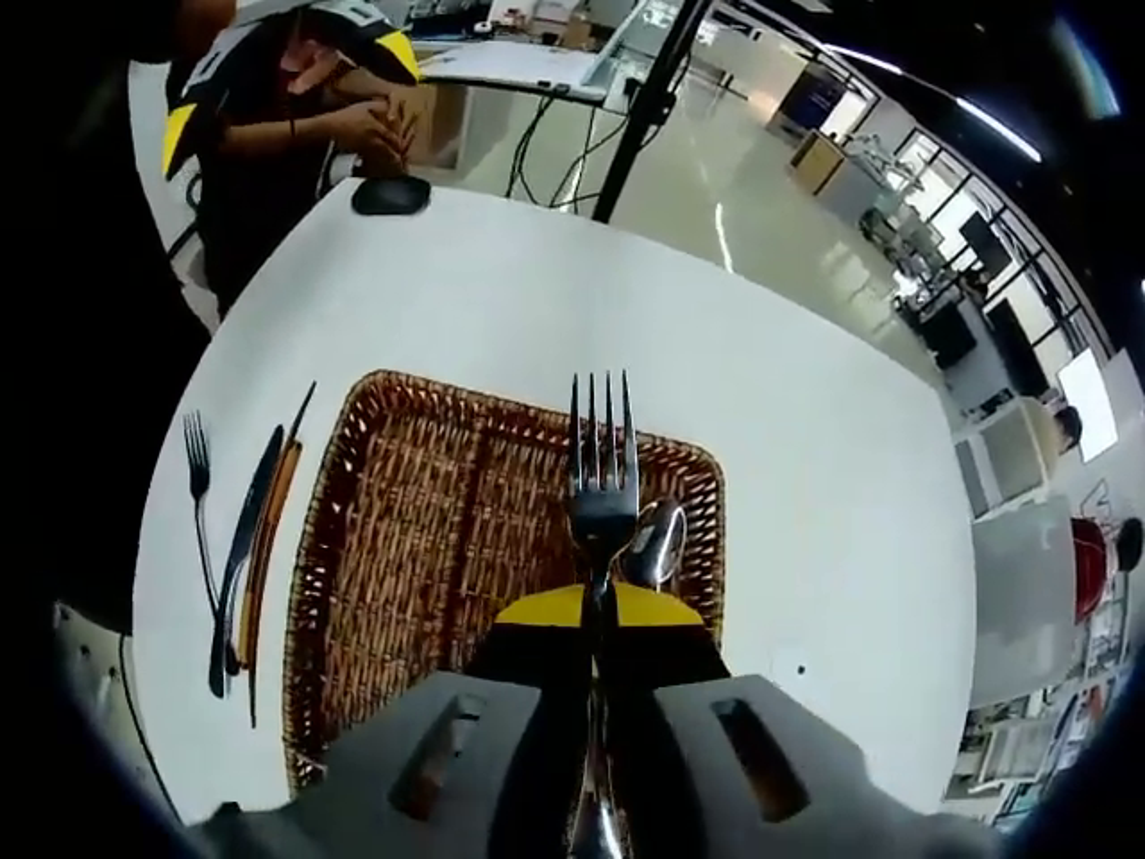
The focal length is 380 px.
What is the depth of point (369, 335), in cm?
27.4
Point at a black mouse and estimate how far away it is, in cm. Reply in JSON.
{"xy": [403, 195], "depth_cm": 33.6}
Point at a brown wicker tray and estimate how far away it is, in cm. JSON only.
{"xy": [435, 519], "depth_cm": 22.7}
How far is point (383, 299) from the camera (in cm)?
29.2
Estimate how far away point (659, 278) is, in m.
0.410
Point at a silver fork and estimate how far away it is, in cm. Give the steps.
Pixel: (602, 493)
Opposite edges: (570, 489), (638, 486)
Span in the image = √((638 − 570)² + (489 − 486)²) = 68 px
Actual span ≈ 2.5 cm
Distance from the camera = focal length × actual span ÷ span in the image = 380 × 2.5 ÷ 68 = 14.0 cm
